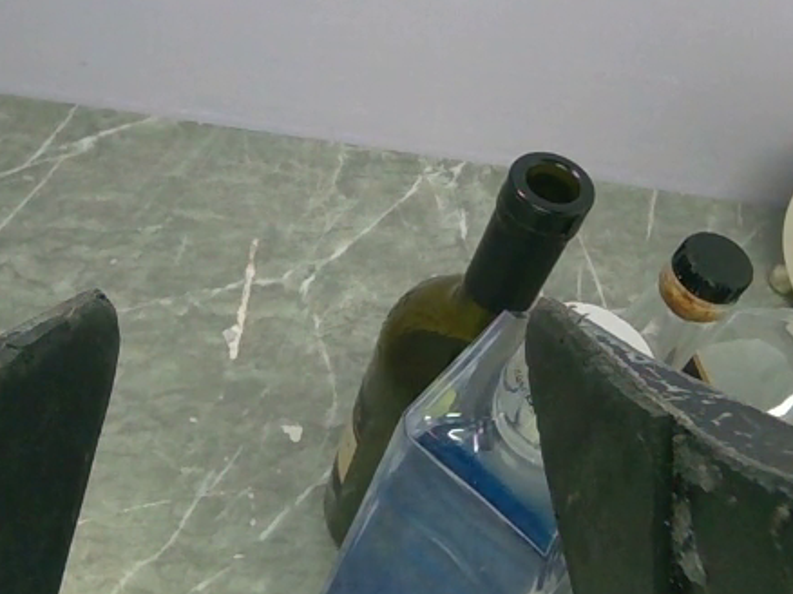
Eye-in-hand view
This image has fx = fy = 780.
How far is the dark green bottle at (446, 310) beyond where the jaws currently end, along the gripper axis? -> around 8.7 centimetres
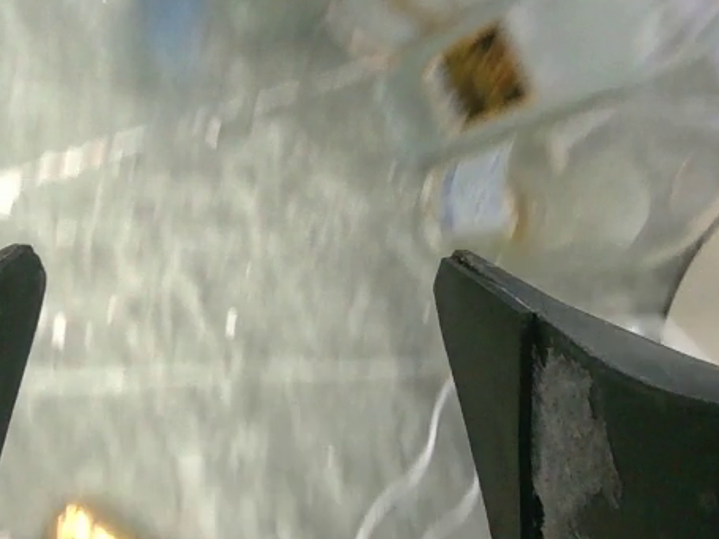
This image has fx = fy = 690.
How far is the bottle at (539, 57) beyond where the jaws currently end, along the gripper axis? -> around 16.7 centimetres
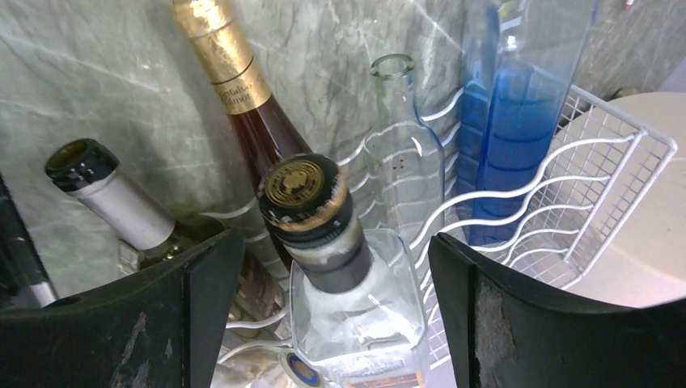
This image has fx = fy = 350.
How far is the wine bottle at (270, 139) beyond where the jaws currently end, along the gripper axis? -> around 8.2 centimetres
